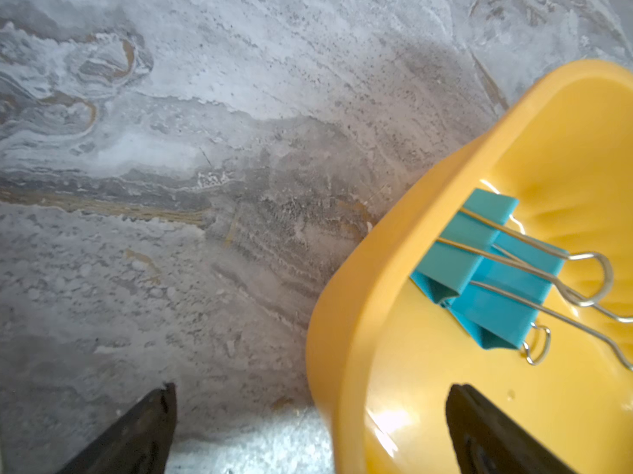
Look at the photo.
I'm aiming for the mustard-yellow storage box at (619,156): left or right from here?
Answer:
right
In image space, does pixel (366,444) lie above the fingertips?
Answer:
no
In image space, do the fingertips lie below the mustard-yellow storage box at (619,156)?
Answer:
yes
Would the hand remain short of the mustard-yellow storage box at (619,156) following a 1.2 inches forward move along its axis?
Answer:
yes
